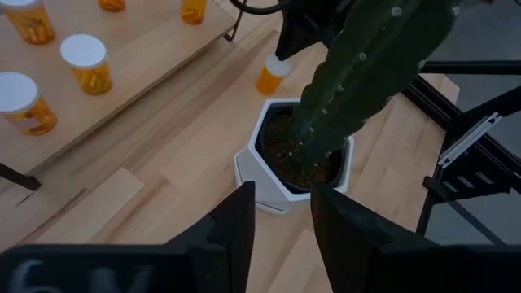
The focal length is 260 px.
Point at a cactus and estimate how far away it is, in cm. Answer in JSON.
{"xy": [395, 31], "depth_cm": 16.0}
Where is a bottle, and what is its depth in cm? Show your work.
Location: (84, 52)
Edges: (73, 73), (107, 52)
Size in pixels = √((107 - 73)² + (73 - 52)²) = 40 px
Physical size ≈ 4.9 cm
Depth = focal length · physical size / size in pixels = 260 · 4.9 / 40 = 31.9 cm
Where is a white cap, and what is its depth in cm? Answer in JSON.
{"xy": [19, 89], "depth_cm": 26.1}
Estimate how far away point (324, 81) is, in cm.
23.4
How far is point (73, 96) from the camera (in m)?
0.341
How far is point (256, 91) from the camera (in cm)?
49.9
